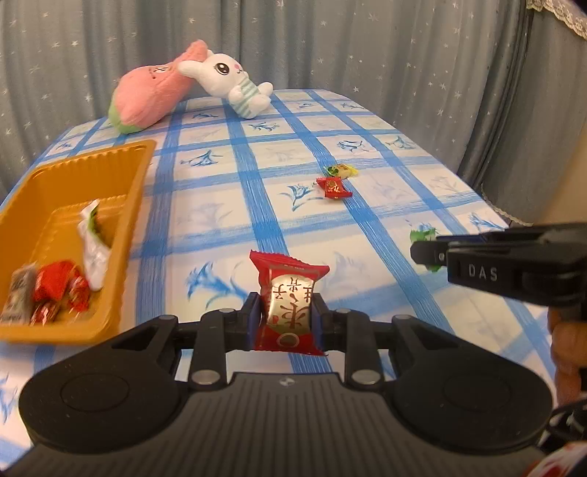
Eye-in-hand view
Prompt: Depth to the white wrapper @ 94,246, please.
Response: Around 8.7 inches

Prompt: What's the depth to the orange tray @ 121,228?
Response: Around 7.5 inches

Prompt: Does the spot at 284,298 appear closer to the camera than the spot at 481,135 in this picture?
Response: Yes

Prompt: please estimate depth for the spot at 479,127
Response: Around 39.5 inches

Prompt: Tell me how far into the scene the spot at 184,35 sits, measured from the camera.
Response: Around 20.7 inches

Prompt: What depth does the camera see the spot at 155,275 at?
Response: Around 9.4 inches

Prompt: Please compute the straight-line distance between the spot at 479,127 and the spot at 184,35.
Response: Around 50.4 inches

